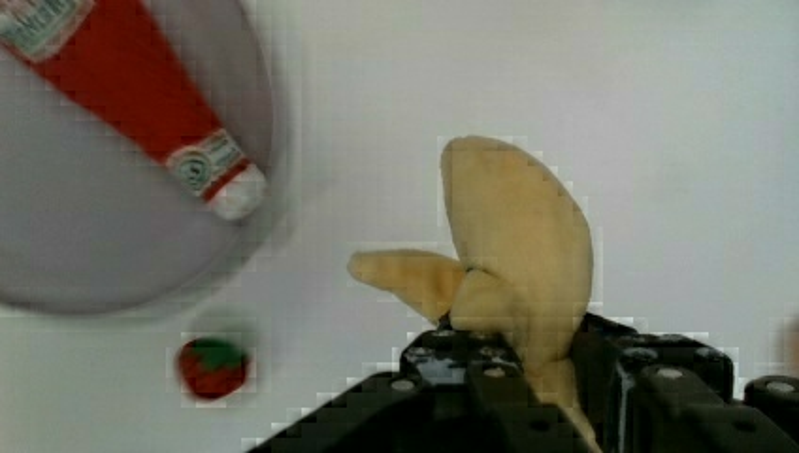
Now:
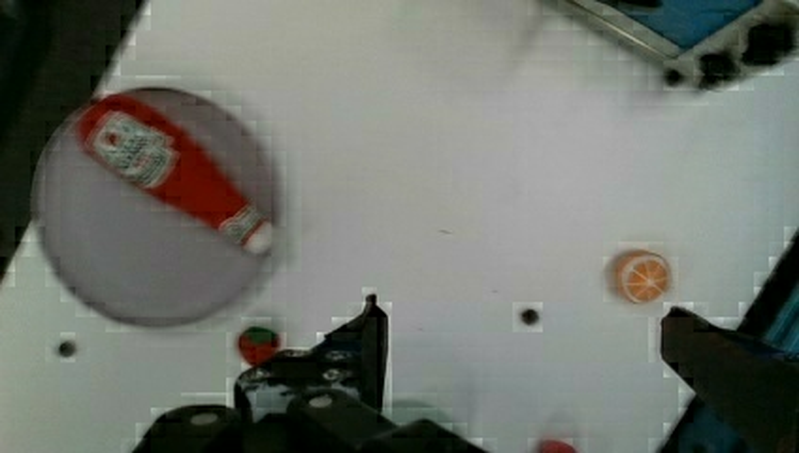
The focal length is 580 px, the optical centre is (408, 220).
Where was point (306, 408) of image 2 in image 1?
on the gripper
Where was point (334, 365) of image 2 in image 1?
on the gripper
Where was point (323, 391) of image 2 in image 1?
on the gripper
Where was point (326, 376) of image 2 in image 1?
on the gripper
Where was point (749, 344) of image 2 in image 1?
on the gripper
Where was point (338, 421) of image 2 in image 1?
on the gripper
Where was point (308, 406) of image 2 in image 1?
on the gripper
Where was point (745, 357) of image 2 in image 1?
on the gripper
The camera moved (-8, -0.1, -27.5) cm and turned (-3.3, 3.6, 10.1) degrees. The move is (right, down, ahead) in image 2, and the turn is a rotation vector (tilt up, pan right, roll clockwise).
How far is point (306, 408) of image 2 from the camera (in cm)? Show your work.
Same point in image 1: it moves with the camera, so can't triangulate
Depth by eye ≈ 9.8 cm
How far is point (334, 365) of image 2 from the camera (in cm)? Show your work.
Same point in image 1: it moves with the camera, so can't triangulate
Depth by eye ≈ 11.9 cm
